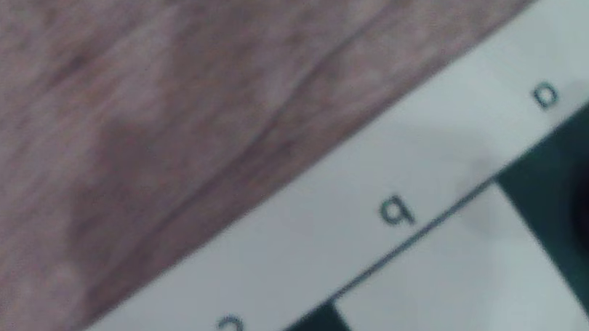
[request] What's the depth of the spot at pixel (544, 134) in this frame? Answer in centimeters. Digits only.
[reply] 16.7
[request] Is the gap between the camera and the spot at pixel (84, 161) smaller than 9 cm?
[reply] No
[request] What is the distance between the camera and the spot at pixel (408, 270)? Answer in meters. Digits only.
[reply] 0.167
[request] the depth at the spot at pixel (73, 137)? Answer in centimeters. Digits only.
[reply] 18.6
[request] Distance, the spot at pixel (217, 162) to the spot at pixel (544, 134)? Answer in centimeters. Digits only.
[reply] 6.5
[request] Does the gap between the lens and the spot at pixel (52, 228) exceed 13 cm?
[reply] Yes
